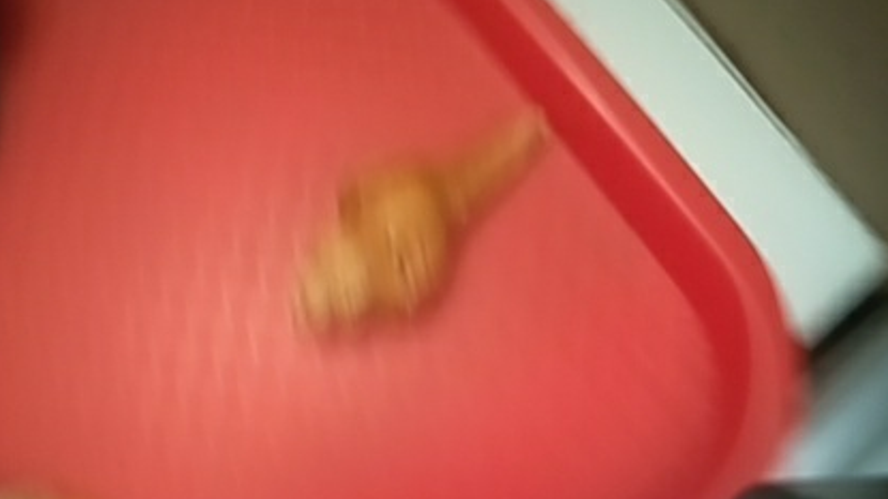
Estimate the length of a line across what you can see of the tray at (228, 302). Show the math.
Real size ≈ 19.4 cm
Edge pixels: (31, 480), (551, 11)
Apparent size = √((551 − 31)² + (480 − 11)²) = 700 px
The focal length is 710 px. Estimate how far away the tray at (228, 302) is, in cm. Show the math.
Depth = focal length × real size ÷ apparent size = 710 × 19.4 ÷ 700 = 19.7 cm
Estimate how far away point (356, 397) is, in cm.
19.7
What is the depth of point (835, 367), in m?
0.211
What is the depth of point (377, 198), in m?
0.175
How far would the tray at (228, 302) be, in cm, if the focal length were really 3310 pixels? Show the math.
Depth = focal length × real size ÷ apparent size = 3310 × 19.4 ÷ 700 = 91.7 cm
